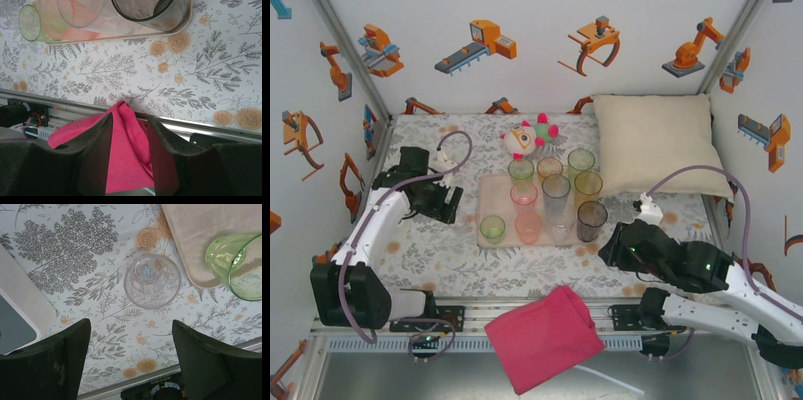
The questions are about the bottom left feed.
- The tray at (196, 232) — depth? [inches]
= 8.5
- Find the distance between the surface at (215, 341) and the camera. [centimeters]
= 9.1
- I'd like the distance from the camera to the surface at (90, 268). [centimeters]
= 24.1
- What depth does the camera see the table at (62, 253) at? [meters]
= 0.231
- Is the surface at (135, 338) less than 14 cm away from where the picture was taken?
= no
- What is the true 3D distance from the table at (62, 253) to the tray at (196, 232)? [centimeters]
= 19.1
